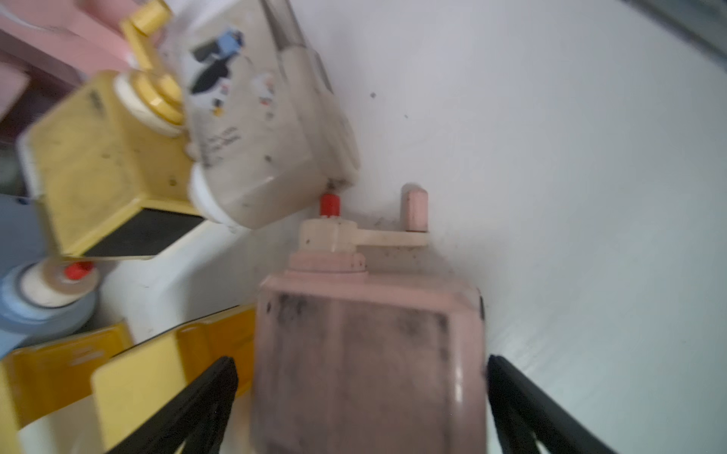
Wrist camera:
Operator: To aim at the yellow sharpener near <102, 165>, must I shift up or down in what my camera sees?
Robot: Direction: up.
Operator: Distance the end effector must still advance to draw even with the cream sharpener near <251, 137> (metres)?
Robot: Estimated 0.047 meters.
Operator: how far to strafe and how far to raise or lower to aim at the cream sharpener near <251, 137>
Use metres.
Robot: Move 0.047 meters left and 0.071 meters up.
Operator: Right or left: which way to slide the gripper toward the yellow sharpener near <102, 165>?
Robot: Going by the photo, left.
Operator: After going 0.09 meters forward, am I still short of the yellow sharpener near <102, 165>?
Robot: no
